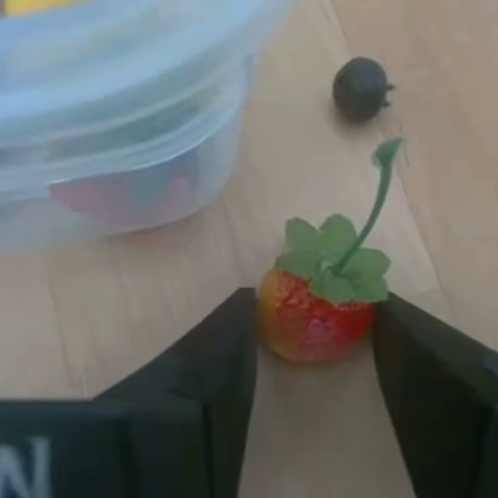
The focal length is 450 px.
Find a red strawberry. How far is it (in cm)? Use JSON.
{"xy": [323, 285], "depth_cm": 9.7}
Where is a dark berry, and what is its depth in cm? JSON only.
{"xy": [363, 85], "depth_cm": 11.9}
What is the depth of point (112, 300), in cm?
11.3
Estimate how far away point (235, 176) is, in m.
0.123
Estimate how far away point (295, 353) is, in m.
0.101
